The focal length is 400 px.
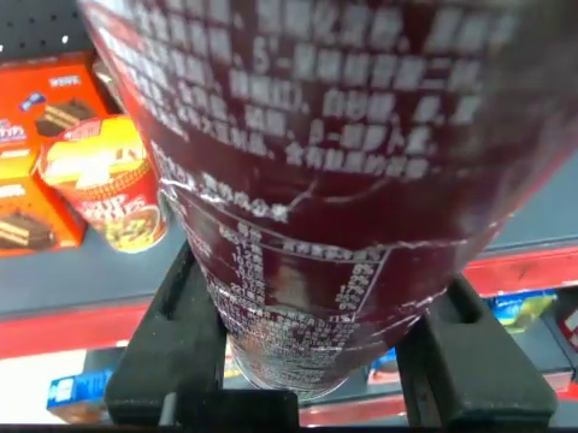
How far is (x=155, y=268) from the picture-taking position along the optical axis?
35.4cm

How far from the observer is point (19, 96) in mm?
429

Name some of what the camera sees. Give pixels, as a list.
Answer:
- dark maroon chip can (344, 181)

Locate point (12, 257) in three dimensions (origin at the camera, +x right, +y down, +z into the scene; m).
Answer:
(-0.267, 0.040, 0.365)

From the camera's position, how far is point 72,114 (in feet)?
1.476

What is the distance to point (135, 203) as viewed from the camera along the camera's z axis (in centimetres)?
31.6

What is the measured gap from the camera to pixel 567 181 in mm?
413

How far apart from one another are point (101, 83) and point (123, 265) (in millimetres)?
221

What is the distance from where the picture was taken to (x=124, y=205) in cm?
31.2

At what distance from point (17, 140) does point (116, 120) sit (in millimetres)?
228

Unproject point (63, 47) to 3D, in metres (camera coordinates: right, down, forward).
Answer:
(-0.261, -0.196, 0.443)

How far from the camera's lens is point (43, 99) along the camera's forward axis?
1.425 feet

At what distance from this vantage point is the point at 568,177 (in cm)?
41.8
